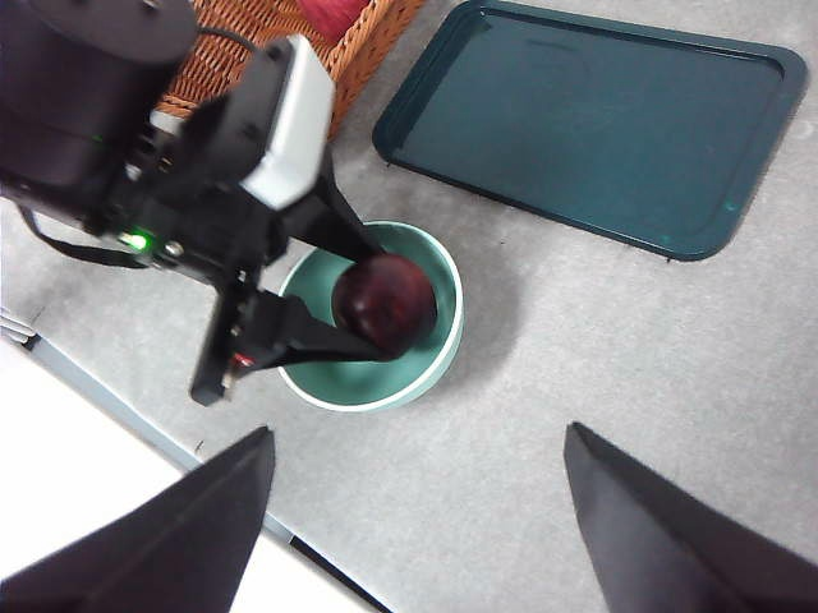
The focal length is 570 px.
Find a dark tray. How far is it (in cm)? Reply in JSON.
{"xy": [629, 133], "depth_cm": 38.6}
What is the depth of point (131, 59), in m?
0.176
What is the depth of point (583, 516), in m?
0.111
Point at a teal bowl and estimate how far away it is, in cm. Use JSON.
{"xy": [336, 386], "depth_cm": 35.1}
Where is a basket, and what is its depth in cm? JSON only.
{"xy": [214, 64], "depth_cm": 52.9}
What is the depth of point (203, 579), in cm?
9.1
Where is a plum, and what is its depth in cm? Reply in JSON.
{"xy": [385, 303], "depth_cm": 30.2}
